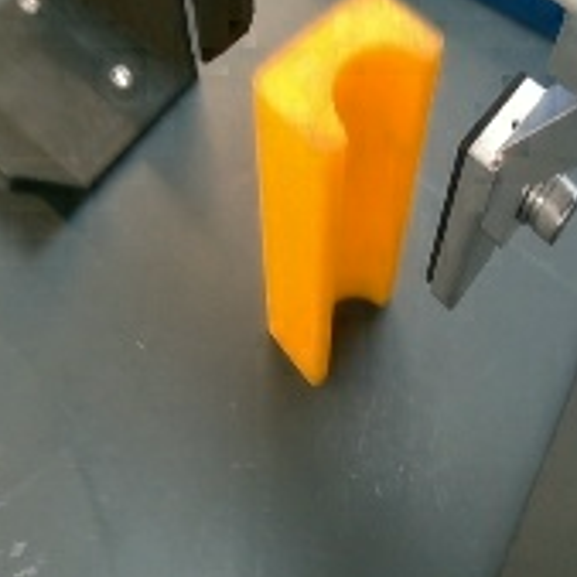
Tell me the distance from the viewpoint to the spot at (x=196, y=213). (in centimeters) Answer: 24.5 centimetres.
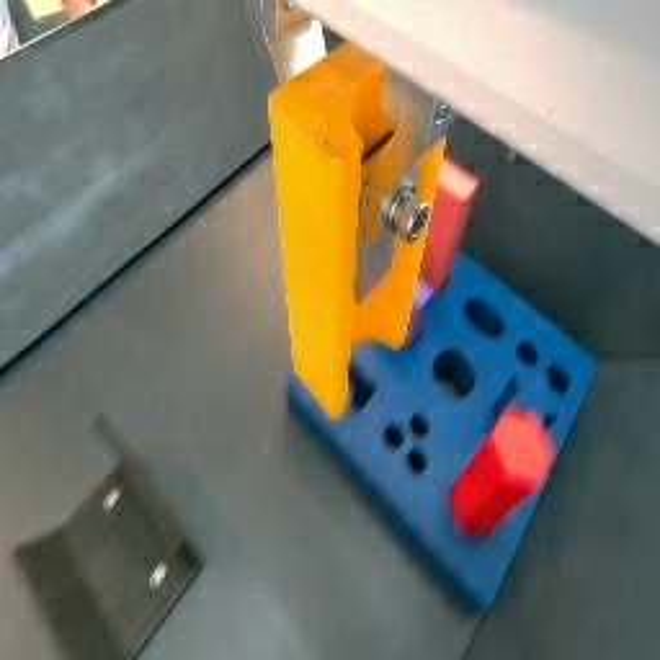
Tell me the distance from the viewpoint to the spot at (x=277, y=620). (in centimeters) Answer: 35.5 centimetres.
